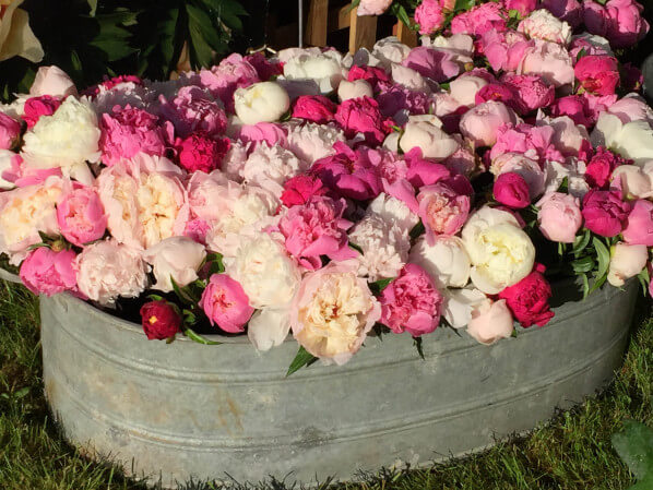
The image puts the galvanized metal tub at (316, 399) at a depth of 2.12 m.
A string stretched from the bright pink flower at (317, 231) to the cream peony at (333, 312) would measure 0.12 m.
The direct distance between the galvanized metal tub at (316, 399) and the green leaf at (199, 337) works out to 0.24 m.
